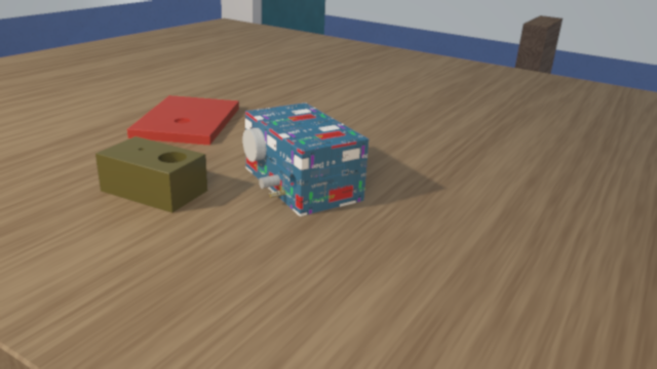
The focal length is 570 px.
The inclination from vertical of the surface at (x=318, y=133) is 90 deg.
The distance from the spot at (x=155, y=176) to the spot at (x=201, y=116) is 230 mm.
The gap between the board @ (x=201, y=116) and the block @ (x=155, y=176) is 88 mm.
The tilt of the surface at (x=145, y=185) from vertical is 0 deg.
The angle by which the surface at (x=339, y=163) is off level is 90 deg.
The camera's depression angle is 26 deg.
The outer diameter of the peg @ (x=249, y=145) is 33 mm.
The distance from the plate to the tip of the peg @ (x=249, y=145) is 11 mm.
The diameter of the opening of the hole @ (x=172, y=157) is 27 mm.
